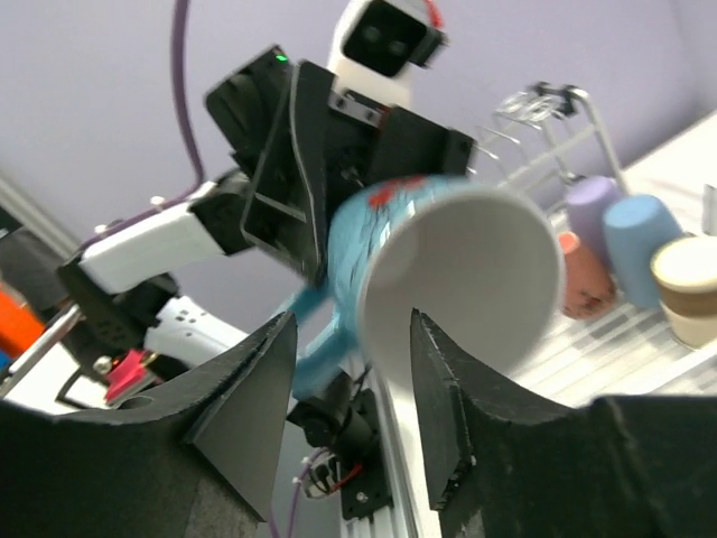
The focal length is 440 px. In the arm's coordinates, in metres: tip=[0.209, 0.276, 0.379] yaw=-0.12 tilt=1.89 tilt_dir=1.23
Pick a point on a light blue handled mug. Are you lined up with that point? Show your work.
Light blue handled mug: pixel (456, 249)
Spot straight below the gripper: (351, 321)
Gap right in the image ~ 0.037 m
Gap up in the image ~ 0.059 m
Image right, in the arm's axes = (cos(yaw), sin(yaw)) = (cos(-0.12), sin(-0.12)) = (0.993, -0.120)
Image up, in the arm's axes = (-sin(yaw), cos(yaw)) = (0.120, 0.993)
Move = gap right * image right + gap up * image up = 0.037 * (0.993, -0.120) + 0.059 * (0.120, 0.993) = (0.044, 0.054) m
New position = tip + move = (0.209, 0.276) + (0.044, 0.054) = (0.253, 0.330) m
Distance to move = sqrt(0.044**2 + 0.054**2) = 0.070 m
Lined up (within 0.02 m)? 0.070 >= 0.02, so no
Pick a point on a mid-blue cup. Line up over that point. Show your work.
Mid-blue cup: pixel (639, 223)
Spot straight below the gripper: (351, 321)
Gap right in the image ~ 0.179 m
Gap up in the image ~ 0.274 m
Image right, in the arm's axes = (cos(yaw), sin(yaw)) = (cos(-0.12), sin(-0.12)) = (0.993, -0.120)
Image up, in the arm's axes = (-sin(yaw), cos(yaw)) = (0.120, 0.993)
Move = gap right * image right + gap up * image up = 0.179 * (0.993, -0.120) + 0.274 * (0.120, 0.993) = (0.211, 0.251) m
New position = tip + move = (0.209, 0.276) + (0.211, 0.251) = (0.420, 0.527) m
Distance to move = sqrt(0.211**2 + 0.251**2) = 0.328 m
Already lined up (within 0.02 m)? 0.328 >= 0.02, so no
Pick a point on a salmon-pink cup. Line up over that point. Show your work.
Salmon-pink cup: pixel (590, 290)
Spot straight below the gripper: (351, 321)
Gap right in the image ~ 0.116 m
Gap up in the image ~ 0.300 m
Image right, in the arm's axes = (cos(yaw), sin(yaw)) = (cos(-0.12), sin(-0.12)) = (0.993, -0.120)
Image up, in the arm's axes = (-sin(yaw), cos(yaw)) = (0.120, 0.993)
Move = gap right * image right + gap up * image up = 0.116 * (0.993, -0.120) + 0.300 * (0.120, 0.993) = (0.151, 0.284) m
New position = tip + move = (0.209, 0.276) + (0.151, 0.284) = (0.360, 0.560) m
Distance to move = sqrt(0.151**2 + 0.284**2) = 0.322 m
Already lined up (within 0.02 m)? 0.322 >= 0.02, so no
